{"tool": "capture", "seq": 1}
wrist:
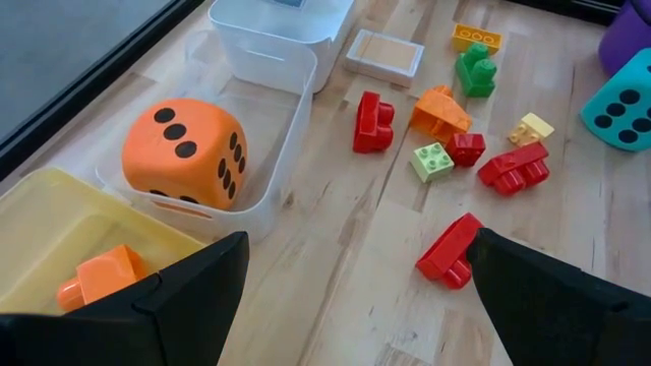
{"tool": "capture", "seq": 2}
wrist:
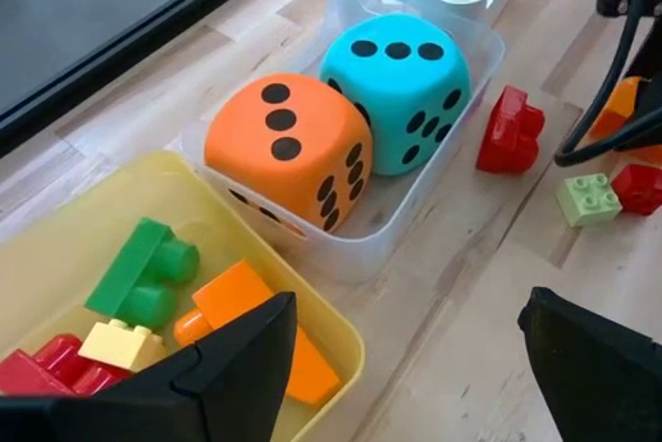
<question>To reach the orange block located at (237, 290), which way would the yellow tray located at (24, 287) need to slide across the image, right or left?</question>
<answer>right</answer>
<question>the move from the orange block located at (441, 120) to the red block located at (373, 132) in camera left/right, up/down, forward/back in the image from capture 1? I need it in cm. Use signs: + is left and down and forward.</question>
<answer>(7.7, 1.6, -1.5)</answer>
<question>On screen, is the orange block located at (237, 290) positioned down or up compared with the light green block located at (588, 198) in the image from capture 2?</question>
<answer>down</answer>
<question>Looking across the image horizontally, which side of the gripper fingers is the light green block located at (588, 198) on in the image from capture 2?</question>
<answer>right</answer>
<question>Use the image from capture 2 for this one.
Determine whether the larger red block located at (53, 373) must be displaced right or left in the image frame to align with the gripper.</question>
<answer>right</answer>
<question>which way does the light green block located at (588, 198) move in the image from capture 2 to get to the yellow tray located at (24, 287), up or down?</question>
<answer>down</answer>
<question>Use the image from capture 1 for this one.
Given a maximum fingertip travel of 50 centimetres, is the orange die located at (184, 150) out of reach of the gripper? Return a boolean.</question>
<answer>False</answer>
